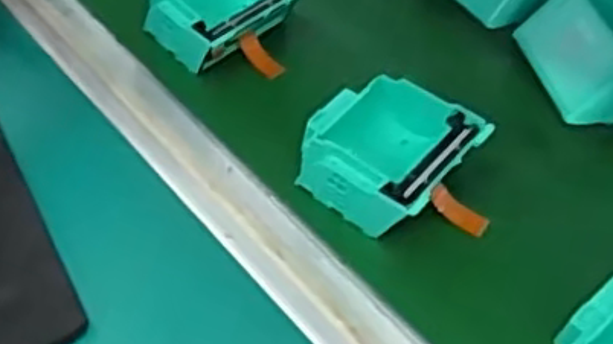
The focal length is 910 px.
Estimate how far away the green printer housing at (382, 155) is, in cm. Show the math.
Opposite edges: (432, 92), (327, 207)
Real span ≈ 8.2 cm
Span in the image = sqrt((432 - 327)^2 + (207 - 92)^2) = 156 px
Distance from the camera = focal length * real span / span in the image = 910 * 8.2 / 156 = 47.8 cm
